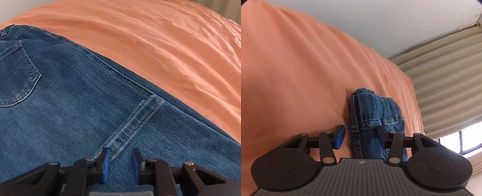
Input: When you look at this photo, can you tell me which of the two, the orange bedsheet @ <191, 39> or pixel <161, 111>, is positioned farther away from the camera that took it?
Output: The orange bedsheet @ <191, 39>
Input: What is the depth value of pixel <217, 0>? Roughly is fine.
Output: Approximately 99 cm
Input: pixel <224, 41> vs pixel <96, 102>, which is further away
Output: Pixel <224, 41>
Input: How far into the scene is pixel <8, 114>, counting from the camera? Roughly is fine.
Output: Approximately 20 cm
Input: In this image, is pixel <80, 39> over 82 cm away from the camera?
Output: Nope
Input: I want to know how far pixel <99, 175> is from the camera. Roughly is fine.
Output: Approximately 9 cm
